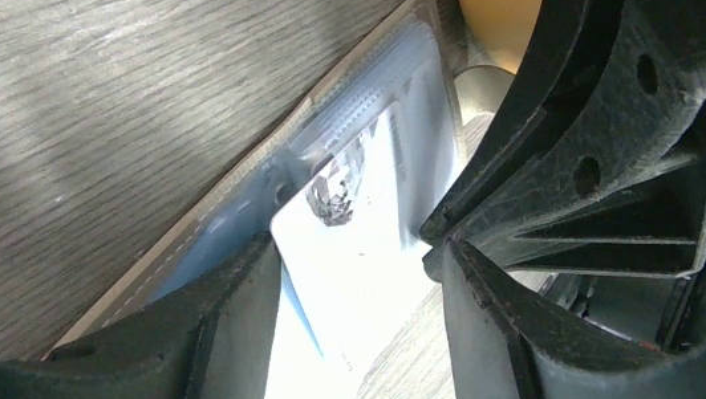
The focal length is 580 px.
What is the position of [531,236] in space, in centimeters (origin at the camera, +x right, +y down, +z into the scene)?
(4.9, 1.0, 15.7)

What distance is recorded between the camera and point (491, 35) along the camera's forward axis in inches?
7.31

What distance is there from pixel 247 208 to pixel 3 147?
6.0cm

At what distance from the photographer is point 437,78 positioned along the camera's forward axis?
181 mm

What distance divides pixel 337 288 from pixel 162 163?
0.069 meters

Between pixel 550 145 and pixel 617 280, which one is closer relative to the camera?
pixel 550 145

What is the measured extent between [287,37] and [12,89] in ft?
0.208

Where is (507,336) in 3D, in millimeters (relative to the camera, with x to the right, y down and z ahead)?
(21, 19, 79)

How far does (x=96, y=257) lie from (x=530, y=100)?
10.6cm

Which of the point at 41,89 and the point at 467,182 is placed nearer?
the point at 41,89

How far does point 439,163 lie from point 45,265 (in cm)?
12.6

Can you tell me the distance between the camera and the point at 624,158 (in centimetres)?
11.0

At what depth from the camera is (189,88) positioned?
0.405 feet

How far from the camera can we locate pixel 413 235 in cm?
19.4

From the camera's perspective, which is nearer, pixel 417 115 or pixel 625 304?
pixel 417 115

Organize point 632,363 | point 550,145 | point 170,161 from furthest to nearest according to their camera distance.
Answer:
1. point 550,145
2. point 170,161
3. point 632,363

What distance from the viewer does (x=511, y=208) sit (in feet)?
0.488

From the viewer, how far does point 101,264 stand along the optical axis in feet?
0.398

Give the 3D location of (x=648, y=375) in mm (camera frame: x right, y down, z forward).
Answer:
(22, 13, 43)

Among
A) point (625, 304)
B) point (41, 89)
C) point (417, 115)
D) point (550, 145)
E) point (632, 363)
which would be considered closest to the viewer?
point (632, 363)

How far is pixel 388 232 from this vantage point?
0.182 metres

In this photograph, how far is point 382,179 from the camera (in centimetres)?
17.1

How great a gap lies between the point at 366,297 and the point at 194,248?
6.7cm
